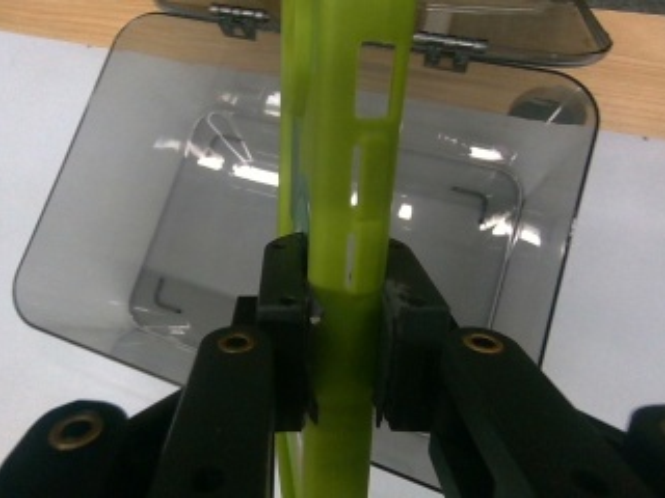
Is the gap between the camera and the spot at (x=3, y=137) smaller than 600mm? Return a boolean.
True
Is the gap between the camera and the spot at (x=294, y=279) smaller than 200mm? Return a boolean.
True
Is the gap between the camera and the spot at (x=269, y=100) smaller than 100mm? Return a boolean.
False
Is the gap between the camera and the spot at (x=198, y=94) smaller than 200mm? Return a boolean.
False
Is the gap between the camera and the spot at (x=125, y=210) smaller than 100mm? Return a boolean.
False
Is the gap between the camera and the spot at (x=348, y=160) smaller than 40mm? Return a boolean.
False
